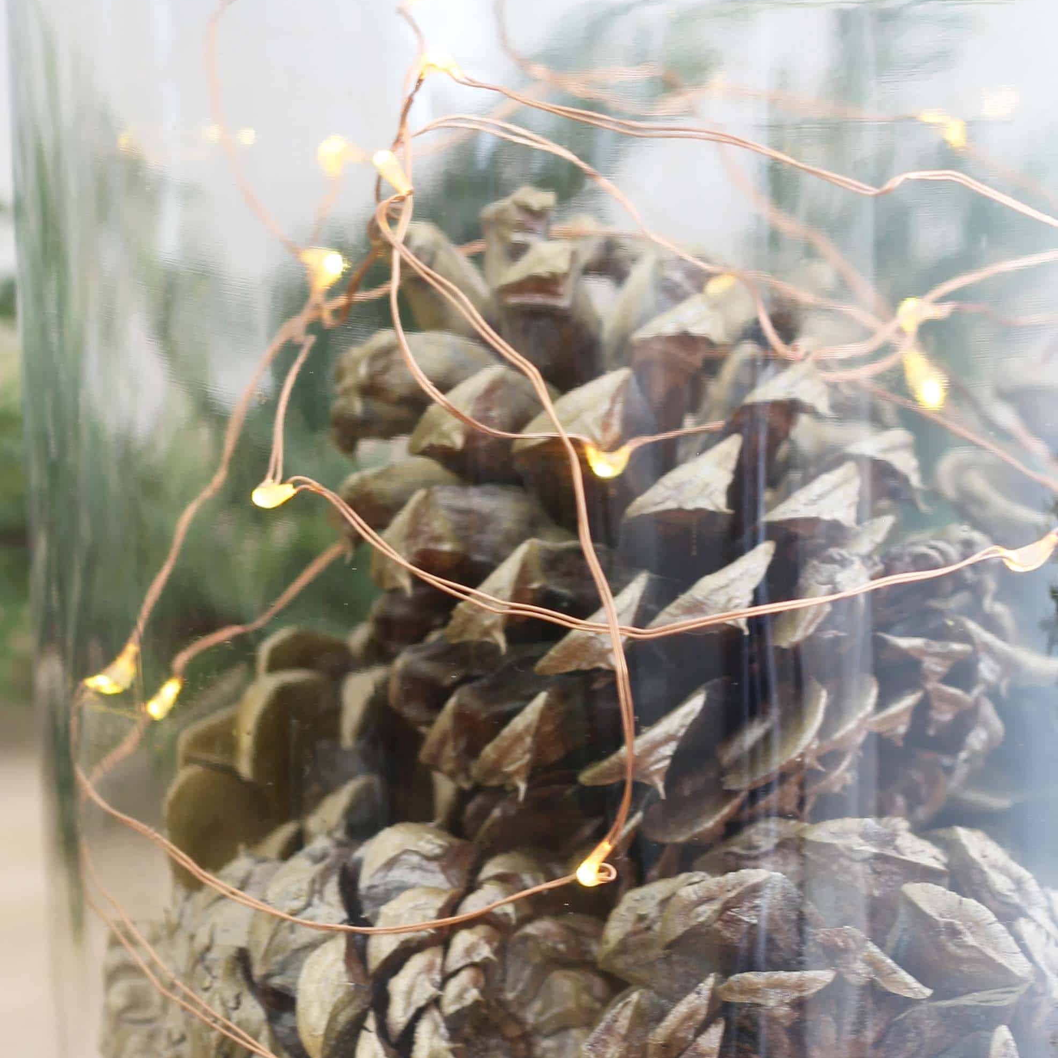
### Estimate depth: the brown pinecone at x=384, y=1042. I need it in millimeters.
496

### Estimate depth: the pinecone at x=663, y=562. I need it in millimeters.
491

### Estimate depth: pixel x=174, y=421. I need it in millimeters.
548

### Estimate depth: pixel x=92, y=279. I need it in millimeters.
560

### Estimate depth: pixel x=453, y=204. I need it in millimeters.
520

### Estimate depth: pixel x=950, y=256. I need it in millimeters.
507

